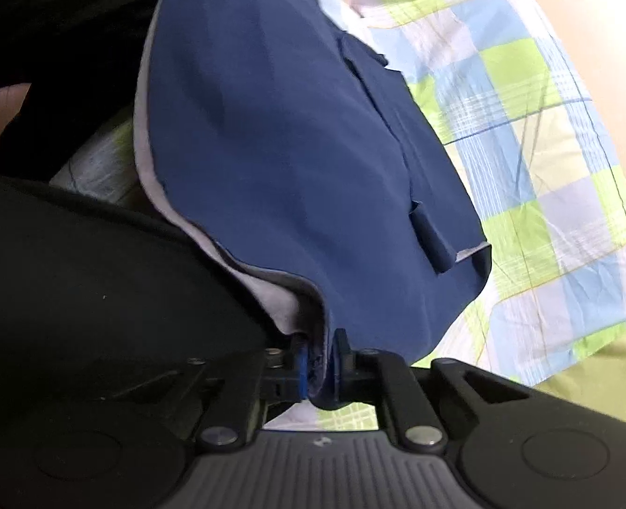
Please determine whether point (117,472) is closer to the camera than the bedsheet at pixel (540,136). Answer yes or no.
Yes.

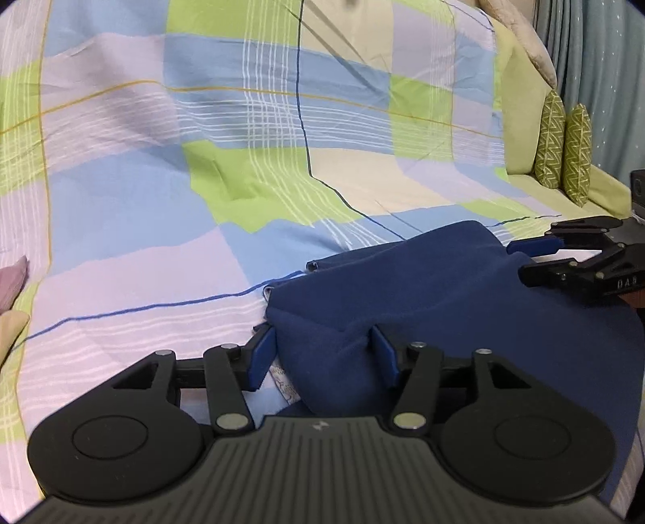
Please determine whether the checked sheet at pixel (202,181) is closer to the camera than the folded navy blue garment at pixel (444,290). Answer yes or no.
No.

